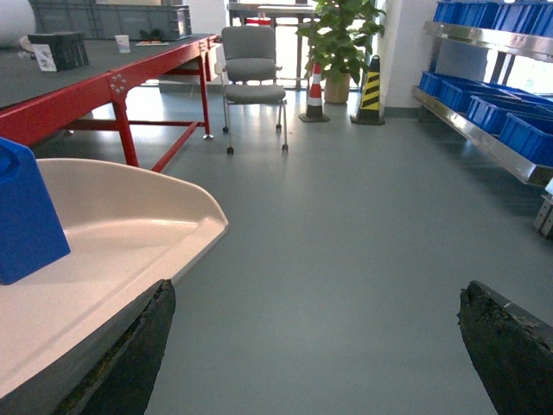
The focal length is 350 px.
What direction, left or right, puts the gripper in line with the tray @ x=130, y=225?
Answer:
left
Forward gap along the tool axis between gripper tips and the tray @ x=130, y=225, in centimetres? No need to be exact. Don't use digits.
Answer:
seventeen centimetres
